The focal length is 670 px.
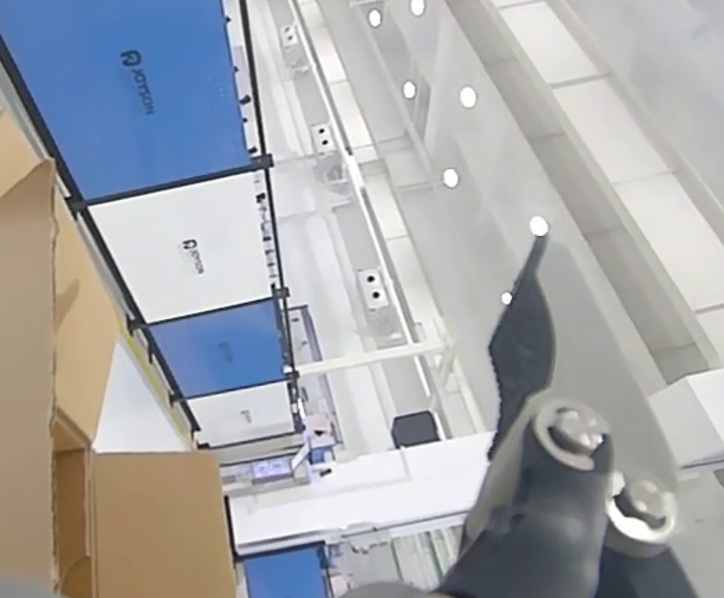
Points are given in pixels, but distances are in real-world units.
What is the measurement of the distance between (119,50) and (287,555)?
5.477 metres

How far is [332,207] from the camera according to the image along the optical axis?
706.0cm

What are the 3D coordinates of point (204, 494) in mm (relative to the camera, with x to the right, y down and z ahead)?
(-132, 167, 575)

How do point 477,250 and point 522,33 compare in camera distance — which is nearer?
point 522,33

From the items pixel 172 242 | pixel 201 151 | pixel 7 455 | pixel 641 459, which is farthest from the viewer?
pixel 172 242

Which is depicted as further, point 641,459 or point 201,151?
point 201,151

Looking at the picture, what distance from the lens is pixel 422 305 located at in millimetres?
7303

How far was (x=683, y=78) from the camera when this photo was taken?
213.07 inches

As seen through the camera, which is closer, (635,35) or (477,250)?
(635,35)

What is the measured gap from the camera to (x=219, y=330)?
4.389 metres

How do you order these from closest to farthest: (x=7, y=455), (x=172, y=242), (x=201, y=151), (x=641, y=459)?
1. (x=641, y=459)
2. (x=7, y=455)
3. (x=201, y=151)
4. (x=172, y=242)

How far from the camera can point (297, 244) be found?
22.581 feet

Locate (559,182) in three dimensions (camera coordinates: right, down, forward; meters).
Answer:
(1.723, -1.055, 6.376)

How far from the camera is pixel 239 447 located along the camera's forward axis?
20.214 ft

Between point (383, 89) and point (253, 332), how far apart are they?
4279mm

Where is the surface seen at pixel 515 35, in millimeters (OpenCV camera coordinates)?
(1351, -2323, 6043)

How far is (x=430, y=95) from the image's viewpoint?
7665mm

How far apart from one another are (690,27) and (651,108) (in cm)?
72.4

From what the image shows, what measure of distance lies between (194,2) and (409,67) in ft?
18.690

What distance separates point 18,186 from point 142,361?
435.8 cm

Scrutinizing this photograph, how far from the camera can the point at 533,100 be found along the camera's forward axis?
6467 mm

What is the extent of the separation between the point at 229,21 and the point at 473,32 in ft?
15.650

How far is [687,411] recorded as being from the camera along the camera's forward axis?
5185 mm
